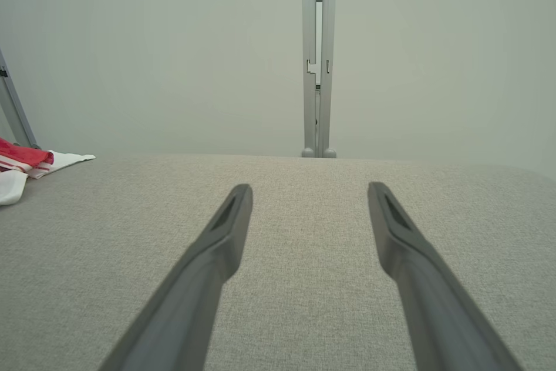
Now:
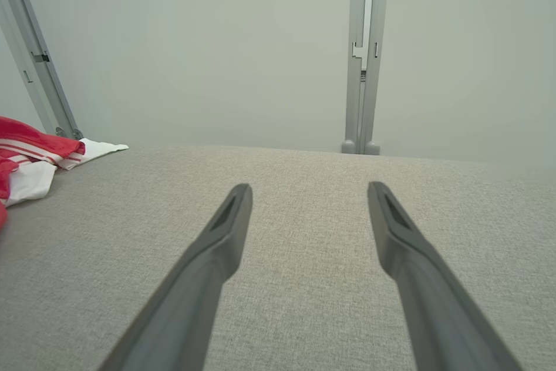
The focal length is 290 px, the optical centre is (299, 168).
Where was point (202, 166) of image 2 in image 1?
[169, 171]
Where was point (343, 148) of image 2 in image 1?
[303, 155]
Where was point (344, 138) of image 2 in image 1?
[304, 146]
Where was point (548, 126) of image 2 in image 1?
[476, 130]
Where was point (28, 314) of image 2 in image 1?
[14, 297]
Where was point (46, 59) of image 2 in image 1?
[3, 74]
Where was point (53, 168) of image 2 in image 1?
[24, 176]
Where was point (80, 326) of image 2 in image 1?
[64, 302]
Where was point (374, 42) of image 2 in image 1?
[326, 59]
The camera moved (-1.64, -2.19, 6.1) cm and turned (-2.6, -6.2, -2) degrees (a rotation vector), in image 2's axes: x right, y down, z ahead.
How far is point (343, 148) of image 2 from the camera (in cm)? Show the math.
Same point in image 1: (303, 155)
Lens distortion: small
Corrected for the turn = (303, 155) rotated by (2.6, 6.2, 2) degrees = (335, 142)
Parallax in x = 335 - 343 = -8 px, too small to triangulate
Estimated depth ≈ 85.4 cm
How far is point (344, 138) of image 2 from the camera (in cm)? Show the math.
Same point in image 1: (304, 146)
Lens distortion: small
Corrected for the turn = (304, 146) rotated by (2.6, 6.2, 2) degrees = (337, 133)
Parallax in x = 337 - 344 = -7 px, too small to triangulate
Estimated depth ≈ 84.4 cm
